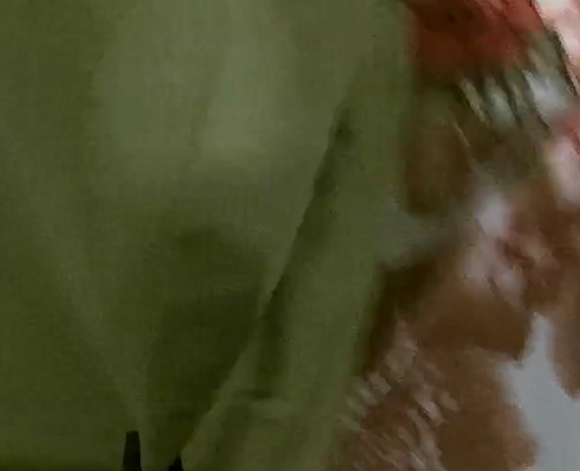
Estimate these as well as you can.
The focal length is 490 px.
(1) How far away does point <543, 445> sit from the point where this was shot? Spell it out.
Solution: twenty-two centimetres
(2) Judging by depth only, is point <514, 84> nearer to the viewer than point <558, 459>? (yes/no)
Solution: no
(3) What is the distance between the camera and point <514, 158>? Spell it out.
Solution: twenty-five centimetres
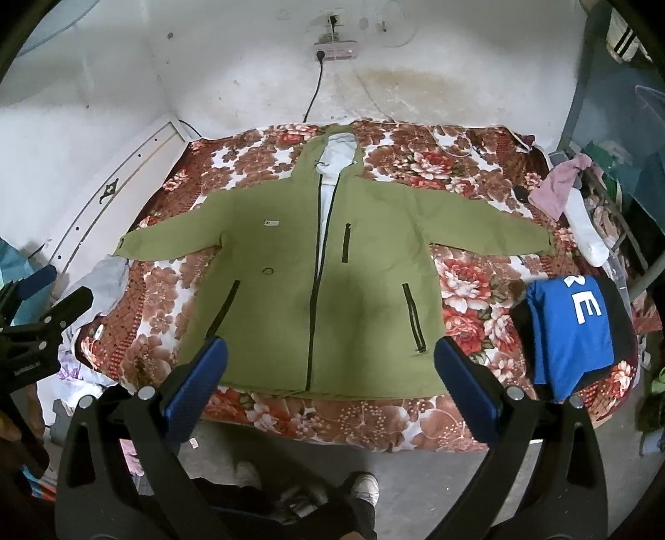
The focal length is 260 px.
(4) How far away does point <200, 451> sit from the point where this was shot? Spell it out.
Solution: eighty-two centimetres
(5) Judging by depth only, is point <181, 242> nearer to the viewer than point <260, 362>? (yes/no)
Solution: no
(6) What is the distance between the camera and point <200, 174>? Spell it out.
Solution: one hundred two centimetres
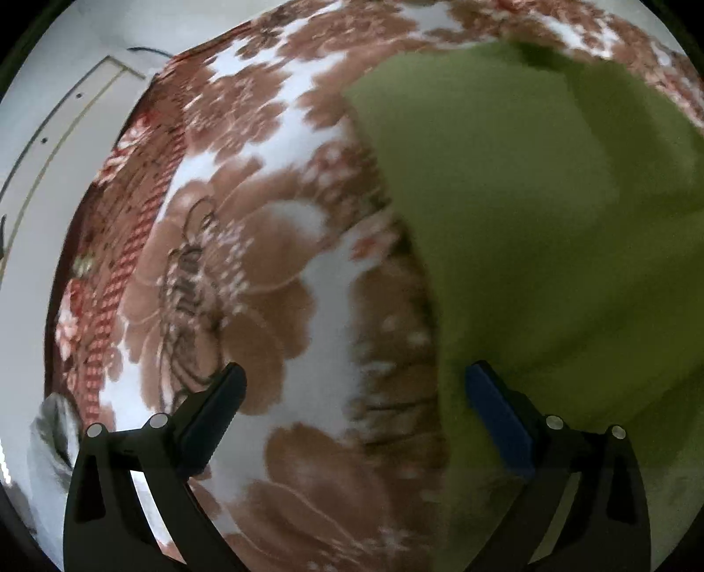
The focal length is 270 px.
(7) How far away does point <419, 193> sit from the point where this was shot? Spell it out.
Solution: thirteen centimetres
(8) Judging by depth only, is point <177, 95> nearer to the viewer than point <171, 137>? (yes/no)
Solution: no
(9) What is the distance between the camera and point <489, 215>? Spell it out.
Solution: eleven centimetres
